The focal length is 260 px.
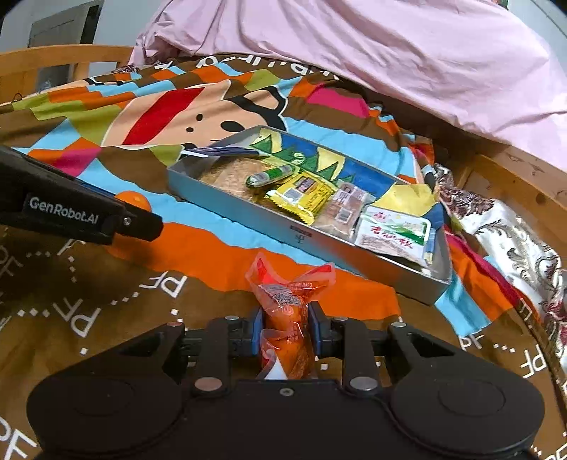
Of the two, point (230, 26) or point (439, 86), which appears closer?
point (439, 86)

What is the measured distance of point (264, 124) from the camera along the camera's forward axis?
1.605 feet

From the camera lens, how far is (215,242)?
0.25 meters

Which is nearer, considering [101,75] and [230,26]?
[101,75]

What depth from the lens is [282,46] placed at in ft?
1.88

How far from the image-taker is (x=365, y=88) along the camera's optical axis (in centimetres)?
58.4

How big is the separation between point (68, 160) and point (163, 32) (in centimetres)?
64.8

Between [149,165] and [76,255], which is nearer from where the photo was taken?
[76,255]

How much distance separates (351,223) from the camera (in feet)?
0.92

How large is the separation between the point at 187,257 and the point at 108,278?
0.07 m

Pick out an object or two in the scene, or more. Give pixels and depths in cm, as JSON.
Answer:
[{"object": "orange plastic snack packet", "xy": [285, 315], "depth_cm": 12.2}]

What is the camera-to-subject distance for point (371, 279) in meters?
0.26

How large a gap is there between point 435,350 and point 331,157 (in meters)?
0.42

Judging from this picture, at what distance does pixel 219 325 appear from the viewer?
91mm

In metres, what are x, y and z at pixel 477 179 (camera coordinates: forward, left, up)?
(0.558, -0.509, 0.173)

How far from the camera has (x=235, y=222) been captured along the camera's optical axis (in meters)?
0.29

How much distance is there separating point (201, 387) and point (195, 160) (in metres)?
0.34

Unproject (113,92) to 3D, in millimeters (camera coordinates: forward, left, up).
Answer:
(358, 328, 285)
